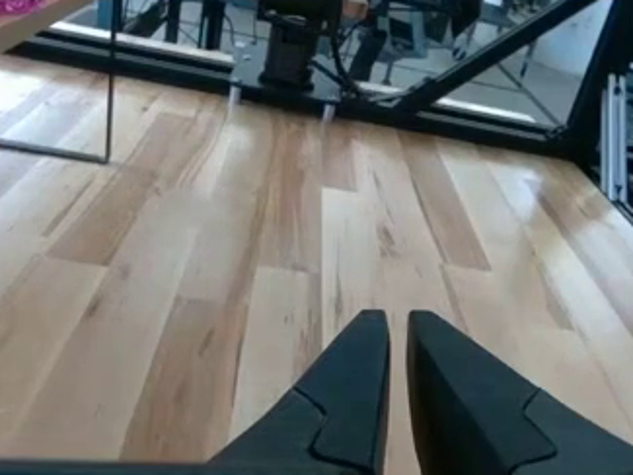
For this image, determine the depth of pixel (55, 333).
0.329 meters
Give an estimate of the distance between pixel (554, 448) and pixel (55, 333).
0.312 meters
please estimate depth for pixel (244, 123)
0.654 meters
